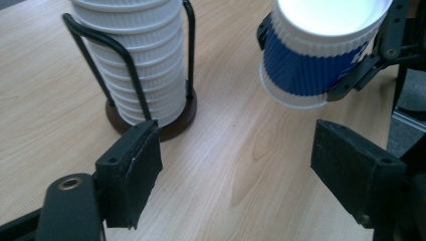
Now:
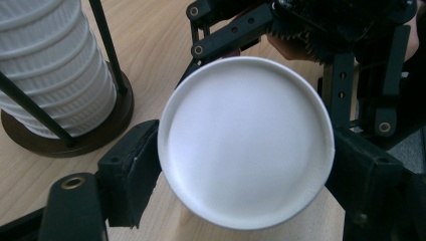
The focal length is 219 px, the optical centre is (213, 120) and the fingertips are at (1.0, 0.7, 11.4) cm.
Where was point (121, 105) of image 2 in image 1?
[188, 109]
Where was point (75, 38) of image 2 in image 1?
[170, 47]
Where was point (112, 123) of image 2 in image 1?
[181, 122]
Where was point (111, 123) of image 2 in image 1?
[180, 121]
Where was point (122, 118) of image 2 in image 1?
[187, 120]
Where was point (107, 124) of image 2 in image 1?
[177, 121]
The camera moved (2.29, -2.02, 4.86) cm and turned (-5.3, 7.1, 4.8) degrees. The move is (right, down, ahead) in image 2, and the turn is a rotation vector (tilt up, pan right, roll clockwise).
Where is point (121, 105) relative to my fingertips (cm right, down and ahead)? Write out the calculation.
Match in image 1: (188, 109)
Lens distortion: small
Corrected for the turn = (188, 109) rotated by (5.3, -7.1, -4.8) degrees = (158, 91)
Disparity in x = 158 - 121 = 37 px
Pixels from centre = 158 - 213 = -55 px
Depth = (focal length · move right - pixels from centre · move ahead) / disparity = (219 · 2.29 - (-55) · 4.86) / 37 = (501.51 - (-267.3)) / 37 = 768.81 / 37 = 20.8 cm
Right of the camera = (x - centre x) · depth / focal length = (121 - 213) · 20.8 / 219 = -8.7 cm
Down from the camera = (y - centre y) · depth / focal length = (105 - 120) · 20.8 / 219 = -1.4 cm
Offset = (right, down, depth) - fingertips = (-8.7, -1.4, 20.8) - (1.0, 0.7, 11.4) = (-9.7, -2.1, 9.4) cm
Would closing now pinch that exact spot? no
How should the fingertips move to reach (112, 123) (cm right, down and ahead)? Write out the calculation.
Match in image 1: (181, 122)
Lens distortion: small
Corrected for the turn = (181, 122) rotated by (5.3, -7.1, -4.8) degrees = (152, 105)
Disparity in x = 152 - 112 = 40 px
Pixels from centre = 152 - 213 = -61 px
Depth = (focal length · move right - pixels from centre · move ahead) / disparity = (219 · 2.29 - (-61) · 4.86) / 40 = (501.51 - (-296.46)) / 40 = 797.97 / 40 = 19.9 cm
Right of the camera = (x - centre x) · depth / focal length = (112 - 213) · 19.9 / 219 = -9.2 cm
Down from the camera = (y - centre y) · depth / focal length = (123 - 120) · 19.9 / 219 = 0.3 cm
Offset = (right, down, depth) - fingertips = (-9.2, 0.3, 19.9) - (1.0, 0.7, 11.4) = (-10.2, -0.4, 8.5) cm
Would closing now pinch that exact spot? no
